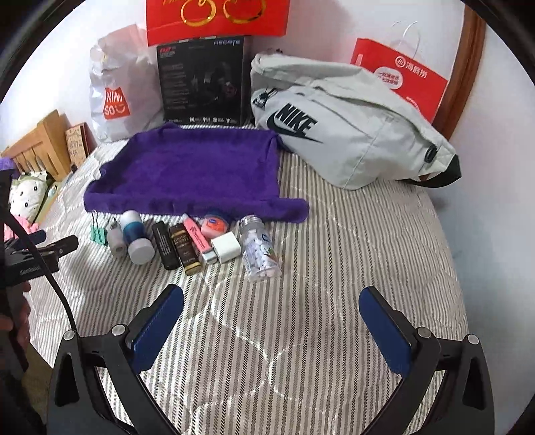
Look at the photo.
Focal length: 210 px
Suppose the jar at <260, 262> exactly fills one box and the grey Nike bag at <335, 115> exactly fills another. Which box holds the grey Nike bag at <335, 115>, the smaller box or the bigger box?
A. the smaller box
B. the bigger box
B.
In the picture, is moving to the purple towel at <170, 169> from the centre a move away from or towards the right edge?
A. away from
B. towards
A.
